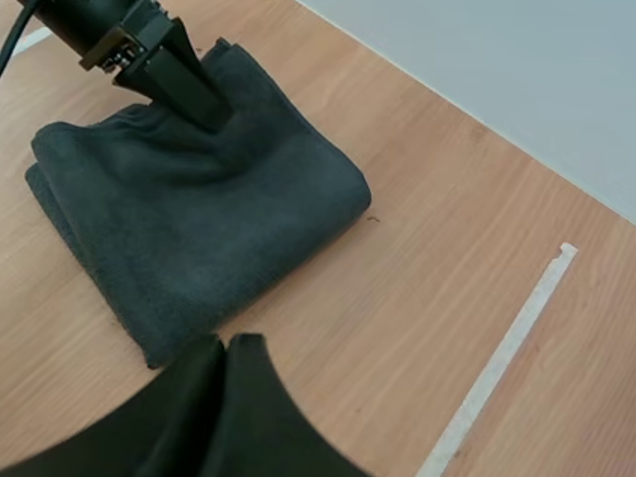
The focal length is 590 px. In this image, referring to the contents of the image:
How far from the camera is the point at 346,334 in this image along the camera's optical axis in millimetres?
392

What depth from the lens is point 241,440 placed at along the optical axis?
0.244 feet

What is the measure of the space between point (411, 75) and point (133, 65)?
0.27m

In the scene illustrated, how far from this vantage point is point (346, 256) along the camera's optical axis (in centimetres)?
42.1

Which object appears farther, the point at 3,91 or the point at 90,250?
the point at 3,91

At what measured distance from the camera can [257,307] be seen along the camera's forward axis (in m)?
0.39

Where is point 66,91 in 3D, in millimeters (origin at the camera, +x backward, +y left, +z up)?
(-450, 200, 117)

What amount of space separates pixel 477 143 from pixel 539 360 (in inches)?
7.29

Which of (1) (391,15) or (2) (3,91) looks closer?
(2) (3,91)

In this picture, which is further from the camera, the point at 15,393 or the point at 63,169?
the point at 63,169

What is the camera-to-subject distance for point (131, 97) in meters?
0.46

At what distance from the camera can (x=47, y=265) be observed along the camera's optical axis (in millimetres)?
379

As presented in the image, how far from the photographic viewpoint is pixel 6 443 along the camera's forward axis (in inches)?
12.85

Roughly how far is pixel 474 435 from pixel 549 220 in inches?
7.31

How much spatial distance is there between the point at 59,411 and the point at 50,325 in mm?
54

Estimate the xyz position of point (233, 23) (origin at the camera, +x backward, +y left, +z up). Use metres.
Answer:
(-0.516, 0.077, 0.196)

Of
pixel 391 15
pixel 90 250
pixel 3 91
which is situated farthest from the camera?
pixel 391 15

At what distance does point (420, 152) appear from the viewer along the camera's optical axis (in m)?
0.48

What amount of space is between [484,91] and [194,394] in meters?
0.45

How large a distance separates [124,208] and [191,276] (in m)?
0.06

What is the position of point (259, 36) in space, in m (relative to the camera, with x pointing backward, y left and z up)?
(-0.513, 0.053, 0.182)

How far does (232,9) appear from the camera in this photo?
20.63 inches

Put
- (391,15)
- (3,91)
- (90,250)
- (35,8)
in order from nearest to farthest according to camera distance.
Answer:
(35,8) < (90,250) < (3,91) < (391,15)
